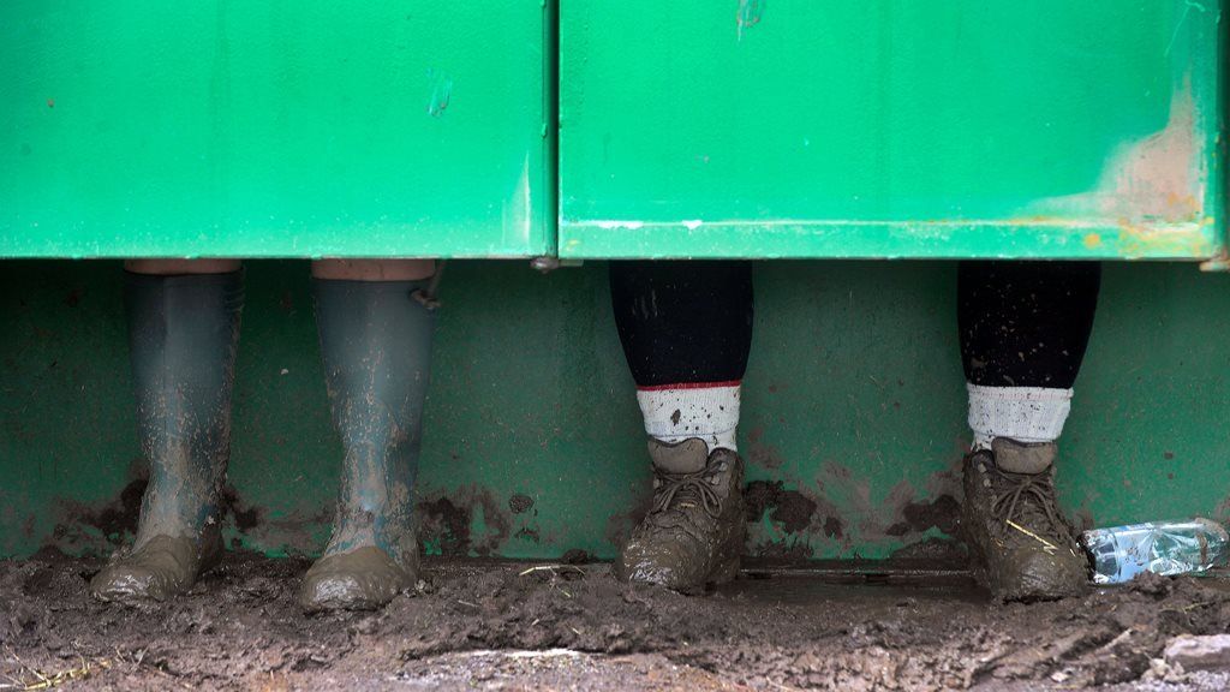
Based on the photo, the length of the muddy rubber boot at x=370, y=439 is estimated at 1 foot.
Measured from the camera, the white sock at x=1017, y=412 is 7 feet away.
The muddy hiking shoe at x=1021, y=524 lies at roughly 7 feet from the camera.
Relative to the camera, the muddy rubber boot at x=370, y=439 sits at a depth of 7 feet.
